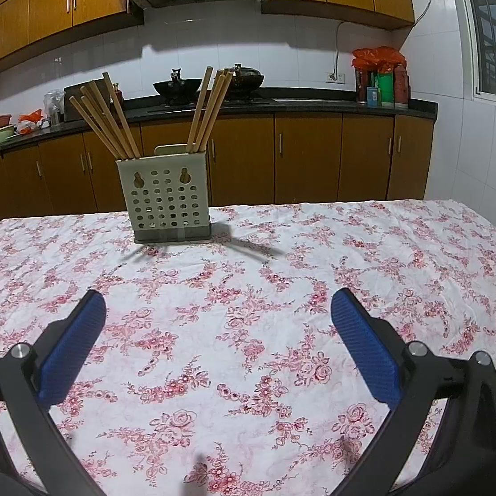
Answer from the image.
<question>Which way along the image's horizontal axis does the floral cloth at (219,385) need to go to meet the wooden chopstick at (123,118)? Reply with left or right.</question>
<answer>left</answer>
<question>Is the floral cloth at (219,385) down or up from the wooden chopstick at (123,118) as it appears in the image?</question>
<answer>down</answer>
<question>Destination is the pale perforated utensil holder at (165,189). Moving the floral cloth at (219,385) there: closer to the camera or farther from the camera?</question>
<answer>farther</answer>
